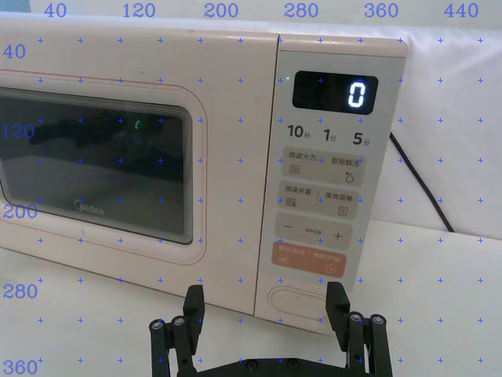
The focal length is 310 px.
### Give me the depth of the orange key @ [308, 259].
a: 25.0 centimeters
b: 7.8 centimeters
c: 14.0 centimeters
a: 25.0 centimeters

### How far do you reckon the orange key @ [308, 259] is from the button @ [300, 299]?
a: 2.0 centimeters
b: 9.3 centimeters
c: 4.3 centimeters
c: 4.3 centimeters

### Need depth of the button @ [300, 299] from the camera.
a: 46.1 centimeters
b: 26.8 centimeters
b: 26.8 centimeters

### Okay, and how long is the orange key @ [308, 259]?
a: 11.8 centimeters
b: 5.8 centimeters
b: 5.8 centimeters

